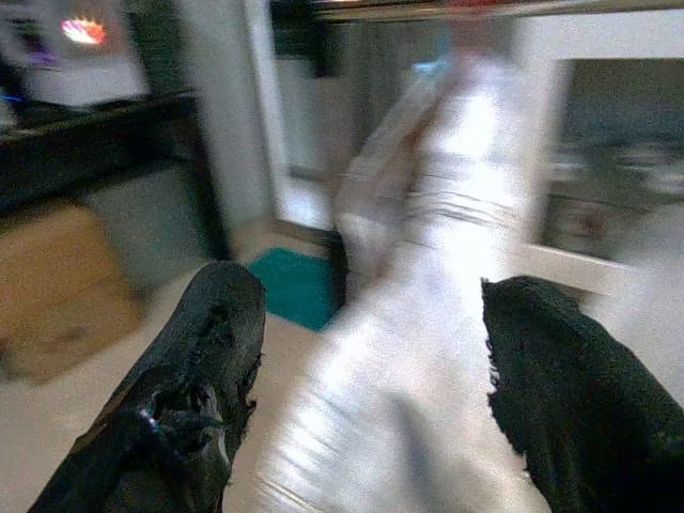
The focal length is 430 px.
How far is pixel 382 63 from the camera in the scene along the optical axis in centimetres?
96.1

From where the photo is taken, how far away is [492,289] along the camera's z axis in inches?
3.81

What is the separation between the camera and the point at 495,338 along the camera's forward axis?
3.71 inches

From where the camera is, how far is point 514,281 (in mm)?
89

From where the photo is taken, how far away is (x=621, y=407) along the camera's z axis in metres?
0.06

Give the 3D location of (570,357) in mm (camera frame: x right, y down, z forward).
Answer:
(38, 17, 71)

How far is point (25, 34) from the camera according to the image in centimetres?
97.5

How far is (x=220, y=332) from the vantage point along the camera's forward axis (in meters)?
0.07

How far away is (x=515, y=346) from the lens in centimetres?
8.6

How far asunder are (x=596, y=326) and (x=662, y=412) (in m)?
0.01

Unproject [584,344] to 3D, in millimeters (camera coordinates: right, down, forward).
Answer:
(38, 14, 68)

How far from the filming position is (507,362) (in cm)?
8.9

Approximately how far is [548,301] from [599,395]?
0.057ft

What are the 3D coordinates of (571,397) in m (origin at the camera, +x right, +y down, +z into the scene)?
(0.037, 0.023, 0.070)
